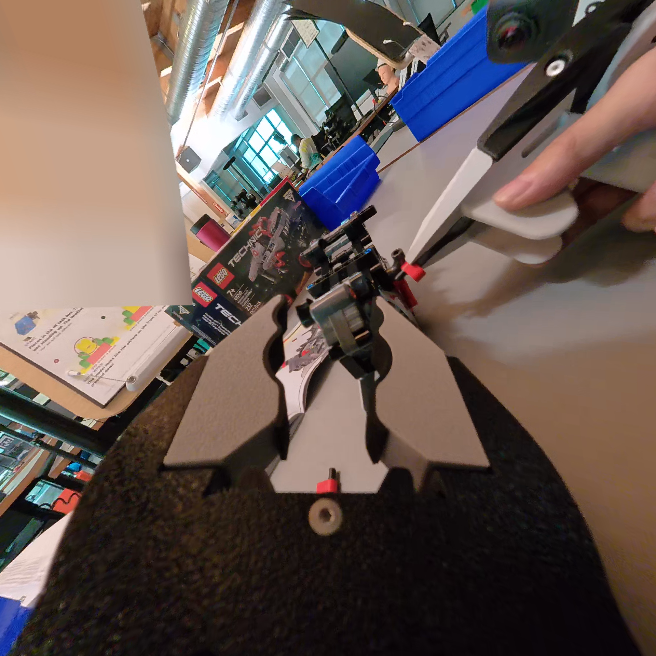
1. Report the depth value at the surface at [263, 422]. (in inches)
The surface at [263, 422] sits about 2.8 in away.
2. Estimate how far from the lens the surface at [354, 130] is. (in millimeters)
I'd say 3237 mm.
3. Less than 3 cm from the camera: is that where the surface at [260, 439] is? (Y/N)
N
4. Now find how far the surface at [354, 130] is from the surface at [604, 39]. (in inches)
I'd say 150.8 in.
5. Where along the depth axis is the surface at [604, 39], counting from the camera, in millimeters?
I'd say 111 mm.
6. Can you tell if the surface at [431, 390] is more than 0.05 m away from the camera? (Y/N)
Y
